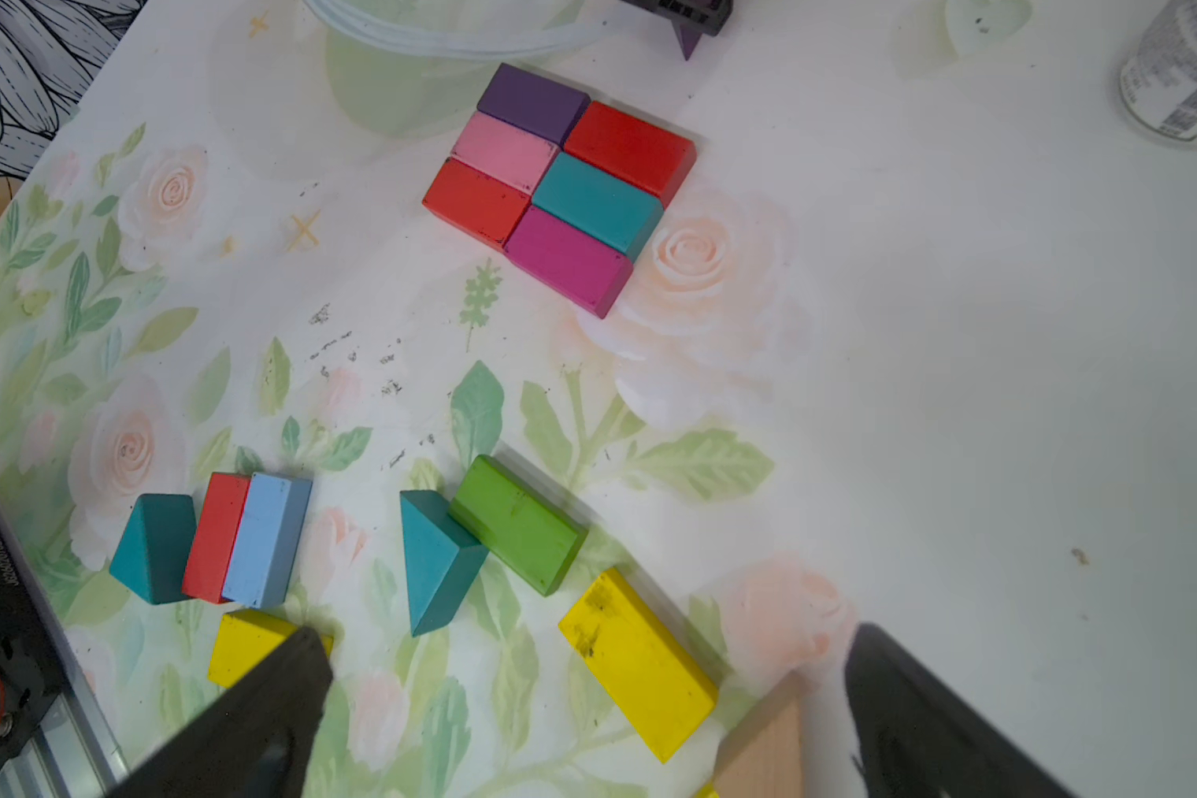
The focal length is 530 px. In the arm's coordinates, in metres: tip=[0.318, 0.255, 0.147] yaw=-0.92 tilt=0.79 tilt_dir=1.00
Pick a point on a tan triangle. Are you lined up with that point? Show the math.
Tan triangle: pixel (757, 766)
Where the gripper would land if it went straight down: (693, 565)
Error right in the picture ≈ 0.023 m
Error up in the picture ≈ -0.054 m
Picture right, in the arm's axes = (cos(yaw), sin(yaw)) = (cos(-0.92), sin(-0.92)) = (0.606, -0.796)
Picture up, in the arm's axes = (-sin(yaw), cos(yaw)) = (0.796, 0.606)
Move = error right * picture right + error up * picture up = 0.023 * (0.606, -0.796) + (-0.054) * (0.796, 0.606) = (-0.029, -0.051) m
New position = tip + move = (0.318, 0.255) + (-0.029, -0.051) = (0.289, 0.204) m
Length of the move = sqrt((-0.029)^2 + (-0.051)^2) = 0.059 m
Lined up (within 0.02 m)? 0.059 >= 0.02, so no
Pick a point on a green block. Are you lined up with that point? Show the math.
Green block: pixel (516, 524)
Where the gripper would land if it went straight down: (693, 565)
Error right in the picture ≈ -0.074 m
Error up in the picture ≈ 0.015 m
Picture right, in the arm's axes = (cos(yaw), sin(yaw)) = (cos(-0.92), sin(-0.92)) = (0.606, -0.796)
Picture up, in the arm's axes = (-sin(yaw), cos(yaw)) = (0.796, 0.606)
Move = error right * picture right + error up * picture up = -0.074 * (0.606, -0.796) + 0.015 * (0.796, 0.606) = (-0.033, 0.068) m
New position = tip + move = (0.318, 0.255) + (-0.033, 0.068) = (0.285, 0.323) m
Length of the move = sqrt((-0.033)^2 + 0.068^2) = 0.076 m
Lined up (within 0.02 m)? 0.076 >= 0.02, so no
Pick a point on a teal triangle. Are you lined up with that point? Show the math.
Teal triangle: pixel (442, 550)
Where the gripper would land if it went straight down: (693, 565)
Error right in the picture ≈ -0.100 m
Error up in the picture ≈ 0.004 m
Picture right, in the arm's axes = (cos(yaw), sin(yaw)) = (cos(-0.92), sin(-0.92)) = (0.606, -0.796)
Picture up, in the arm's axes = (-sin(yaw), cos(yaw)) = (0.796, 0.606)
Move = error right * picture right + error up * picture up = -0.100 * (0.606, -0.796) + 0.004 * (0.796, 0.606) = (-0.057, 0.082) m
New position = tip + move = (0.318, 0.255) + (-0.057, 0.082) = (0.261, 0.337) m
Length of the move = sqrt((-0.057)^2 + 0.082^2) = 0.100 m
Lined up (within 0.02 m)? 0.100 >= 0.02, so no
